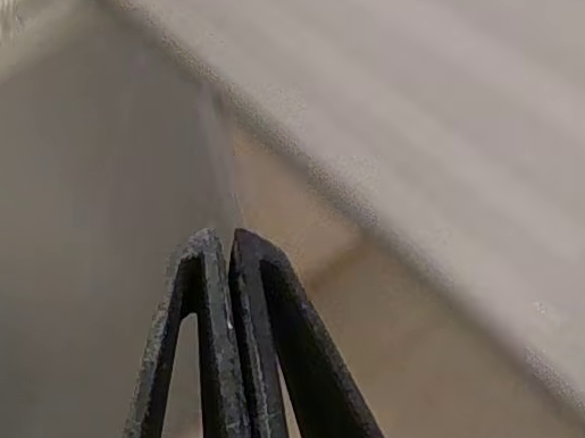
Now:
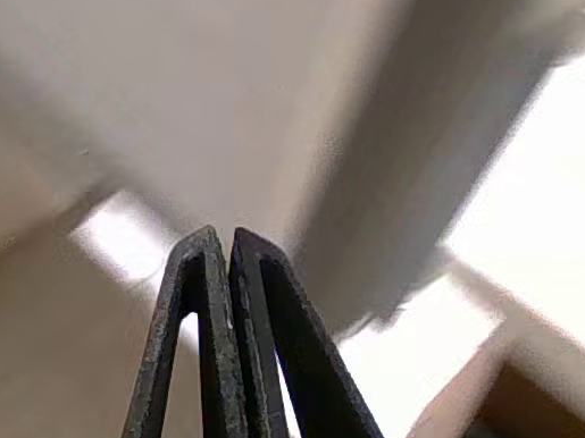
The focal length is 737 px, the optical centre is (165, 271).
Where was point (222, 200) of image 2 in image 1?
[566, 327]
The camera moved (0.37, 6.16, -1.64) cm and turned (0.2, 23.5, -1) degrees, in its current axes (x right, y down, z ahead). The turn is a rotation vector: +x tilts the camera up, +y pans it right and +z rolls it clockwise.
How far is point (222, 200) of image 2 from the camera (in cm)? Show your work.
Same point in image 1: (566, 327)
Lens distortion: small
Without the rotation = (566, 327) rotated by (-0.2, -23.5, 1) degrees = (229, 327)
Disparity in y = 327 − 200 = 127 px
Pixels from centre = 327 − 271 = 56 px
Depth = (focal length × move down − pixels from centre × move ahead) / disparity = (737 × 6.16 − 56 × (-1.64)) / 127 = (4539.92 − (-91.84)) / 127 = 4631.76 / 127 = 36.5 cm
